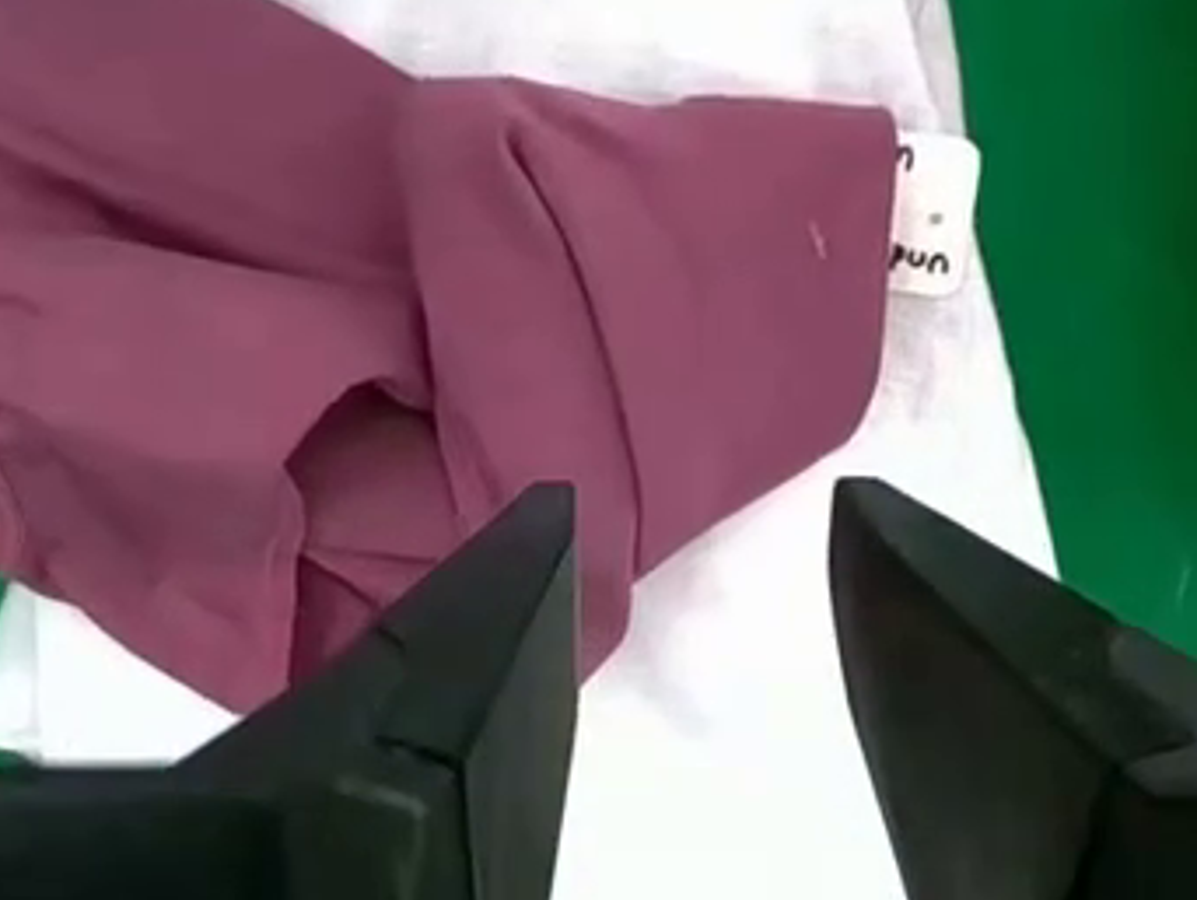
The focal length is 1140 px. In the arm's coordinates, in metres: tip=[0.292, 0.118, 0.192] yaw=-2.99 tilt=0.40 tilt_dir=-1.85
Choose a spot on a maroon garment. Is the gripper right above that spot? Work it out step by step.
Maroon garment: pixel (180, 330)
Going straight down, the gripper lands at: (564, 465)
Error right in the image ≈ -0.067 m
Error up in the image ≈ 0.024 m
Image right, in the arm's axes = (cos(yaw), sin(yaw)) = (cos(-2.99), sin(-2.99)) = (-0.989, -0.151)
Image up, in the arm's axes = (-sin(yaw), cos(yaw)) = (0.151, -0.989)
Move = error right × image right + error up × image up = -0.067 × (-0.989, -0.151) + 0.024 × (0.151, -0.989) = (0.070, -0.014) m
Goal = tip + move = (0.292, 0.118) + (0.070, -0.014) = (0.362, 0.104) m
Distance to move = √(0.070² + (-0.014)²) = 0.071 m
Lined up (within 0.02 m)? 0.071 ≥ 0.02, so no
